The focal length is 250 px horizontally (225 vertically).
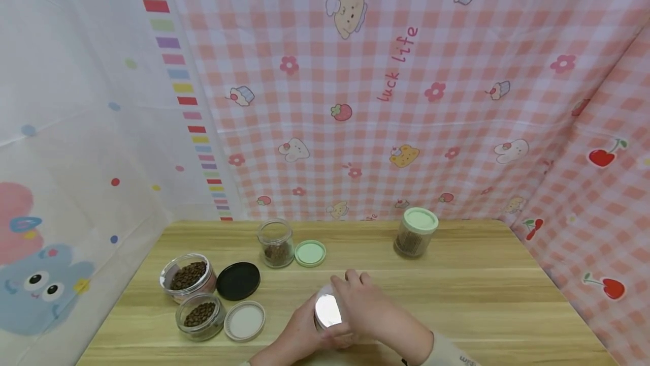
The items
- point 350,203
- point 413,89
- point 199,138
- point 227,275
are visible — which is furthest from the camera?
point 350,203

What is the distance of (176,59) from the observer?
444 mm

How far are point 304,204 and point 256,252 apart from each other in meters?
0.188

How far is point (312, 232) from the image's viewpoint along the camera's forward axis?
2.306ft

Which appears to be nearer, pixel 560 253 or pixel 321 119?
pixel 321 119

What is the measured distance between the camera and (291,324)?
17.73 inches

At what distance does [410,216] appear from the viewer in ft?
1.958

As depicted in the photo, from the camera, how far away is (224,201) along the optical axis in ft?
2.315

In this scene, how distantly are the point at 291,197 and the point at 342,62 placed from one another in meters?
0.394

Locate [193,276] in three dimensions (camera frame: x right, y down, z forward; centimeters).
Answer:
(-30.6, 23.7, 57.8)

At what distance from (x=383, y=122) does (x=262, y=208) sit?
42.0 centimetres

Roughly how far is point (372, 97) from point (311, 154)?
0.195m

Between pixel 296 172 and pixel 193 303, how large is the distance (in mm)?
387

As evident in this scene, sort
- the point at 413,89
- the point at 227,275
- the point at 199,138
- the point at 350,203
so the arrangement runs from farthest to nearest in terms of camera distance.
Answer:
the point at 350,203, the point at 227,275, the point at 199,138, the point at 413,89

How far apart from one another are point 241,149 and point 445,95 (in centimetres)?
44.2

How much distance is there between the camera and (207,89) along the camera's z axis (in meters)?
0.471

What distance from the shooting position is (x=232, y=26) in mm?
405

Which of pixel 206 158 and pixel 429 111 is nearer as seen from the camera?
pixel 429 111

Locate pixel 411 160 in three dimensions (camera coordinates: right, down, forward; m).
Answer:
(0.199, -0.060, 0.600)

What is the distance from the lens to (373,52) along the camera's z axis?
0.449m

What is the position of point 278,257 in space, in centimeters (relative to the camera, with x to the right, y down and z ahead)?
(-12.1, 20.5, 62.9)

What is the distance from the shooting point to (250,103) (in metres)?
0.497
